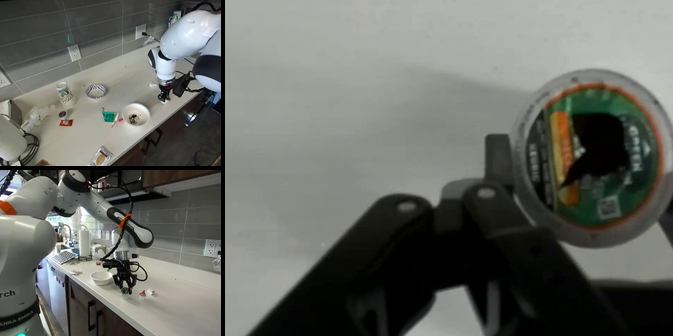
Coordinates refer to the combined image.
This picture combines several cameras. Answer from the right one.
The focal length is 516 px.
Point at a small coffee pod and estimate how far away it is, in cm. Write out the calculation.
Location: (612, 194)
Endpoints: (525, 109), (665, 208)
Size in pixels = √((665 − 525)² + (208 − 109)²) = 171 px
Real size ≈ 4.8 cm
Depth = focal length × real size ÷ size in pixels = 516 × 4.8 ÷ 171 = 14.5 cm
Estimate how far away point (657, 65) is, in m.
0.188
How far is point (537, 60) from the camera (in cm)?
19.7
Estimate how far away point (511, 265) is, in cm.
9.1
